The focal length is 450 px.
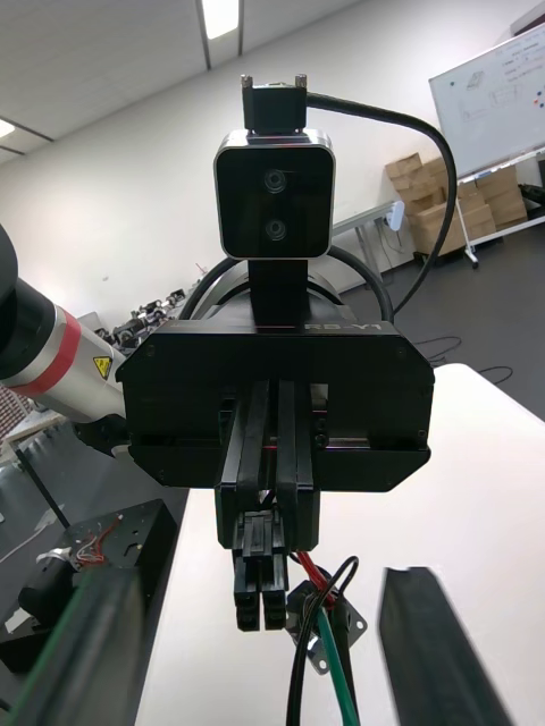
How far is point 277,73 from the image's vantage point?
4242mm

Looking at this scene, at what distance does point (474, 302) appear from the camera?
3466 millimetres

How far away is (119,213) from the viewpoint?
15.159 feet

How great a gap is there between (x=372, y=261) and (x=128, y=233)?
2630mm

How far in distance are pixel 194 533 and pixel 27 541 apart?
231.2 cm

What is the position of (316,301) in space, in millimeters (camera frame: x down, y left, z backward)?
(-29, -23, -202)

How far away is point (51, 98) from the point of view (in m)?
3.748

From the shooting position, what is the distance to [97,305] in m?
4.920

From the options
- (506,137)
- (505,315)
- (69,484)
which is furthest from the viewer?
(506,137)

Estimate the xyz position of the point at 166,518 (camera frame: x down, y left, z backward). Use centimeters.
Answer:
(74.6, 48.0, -214.2)

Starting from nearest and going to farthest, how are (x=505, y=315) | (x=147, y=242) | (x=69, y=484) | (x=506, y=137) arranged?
(x=505, y=315)
(x=69, y=484)
(x=506, y=137)
(x=147, y=242)

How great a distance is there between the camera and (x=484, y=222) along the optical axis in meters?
4.348

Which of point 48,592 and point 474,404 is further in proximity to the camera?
point 48,592

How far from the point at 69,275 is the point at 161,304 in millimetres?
1247

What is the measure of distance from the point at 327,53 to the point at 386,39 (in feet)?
1.845

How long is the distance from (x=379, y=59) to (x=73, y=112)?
2924 millimetres

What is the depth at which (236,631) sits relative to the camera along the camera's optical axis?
63.8cm

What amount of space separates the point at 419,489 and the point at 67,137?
4969mm

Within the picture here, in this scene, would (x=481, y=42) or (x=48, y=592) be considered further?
(x=481, y=42)

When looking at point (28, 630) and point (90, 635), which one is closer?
point (90, 635)

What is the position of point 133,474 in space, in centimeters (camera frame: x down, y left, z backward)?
(73.9, 88.6, -297.3)

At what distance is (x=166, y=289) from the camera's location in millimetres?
4844

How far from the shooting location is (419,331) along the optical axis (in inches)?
132.03
